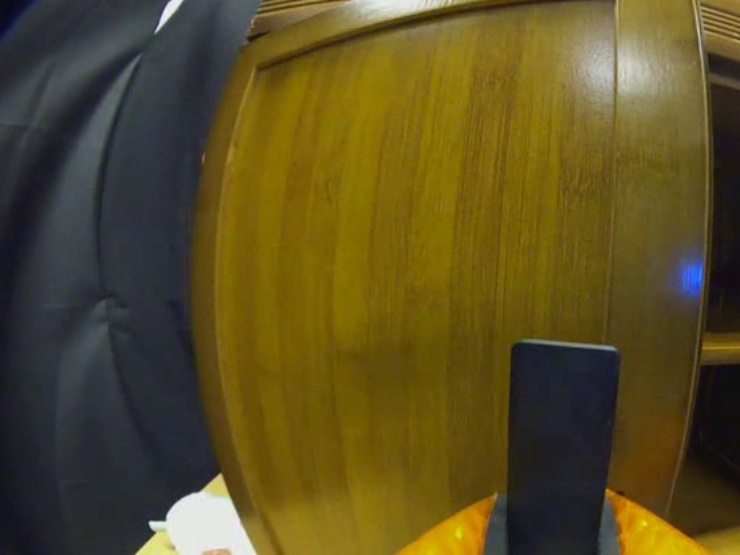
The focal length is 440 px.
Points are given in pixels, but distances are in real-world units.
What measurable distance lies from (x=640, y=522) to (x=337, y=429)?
156 millimetres

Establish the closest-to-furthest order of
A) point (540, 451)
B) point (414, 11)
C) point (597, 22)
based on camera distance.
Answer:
point (540, 451), point (597, 22), point (414, 11)

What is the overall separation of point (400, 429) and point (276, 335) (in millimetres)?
87

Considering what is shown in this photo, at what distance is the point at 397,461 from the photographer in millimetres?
193

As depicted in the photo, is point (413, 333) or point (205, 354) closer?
point (413, 333)

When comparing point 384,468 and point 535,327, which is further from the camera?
point 384,468

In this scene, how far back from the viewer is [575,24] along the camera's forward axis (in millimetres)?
138

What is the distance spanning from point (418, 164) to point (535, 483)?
14.7 cm

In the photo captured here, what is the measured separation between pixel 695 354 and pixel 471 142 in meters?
0.13

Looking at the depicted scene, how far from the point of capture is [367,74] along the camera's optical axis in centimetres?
19.6

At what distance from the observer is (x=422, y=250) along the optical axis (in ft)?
0.58

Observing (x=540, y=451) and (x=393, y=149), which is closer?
(x=540, y=451)

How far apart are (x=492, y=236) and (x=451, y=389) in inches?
2.92

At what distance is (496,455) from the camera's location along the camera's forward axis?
16.2 centimetres

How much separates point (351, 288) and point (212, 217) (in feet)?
0.40

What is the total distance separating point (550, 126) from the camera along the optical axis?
0.15 meters

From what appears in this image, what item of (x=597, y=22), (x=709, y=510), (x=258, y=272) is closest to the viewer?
(x=597, y=22)

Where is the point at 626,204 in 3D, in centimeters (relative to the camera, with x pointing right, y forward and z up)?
(8.8, 12.9, 3.1)

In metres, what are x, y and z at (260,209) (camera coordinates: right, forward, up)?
(-0.064, 0.236, 0.042)

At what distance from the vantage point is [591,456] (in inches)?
3.84

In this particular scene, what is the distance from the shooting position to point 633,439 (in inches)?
4.80

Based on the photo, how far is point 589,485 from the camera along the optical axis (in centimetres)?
9.7

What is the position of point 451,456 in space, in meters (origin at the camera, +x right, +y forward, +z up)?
(0.031, 0.175, -0.090)
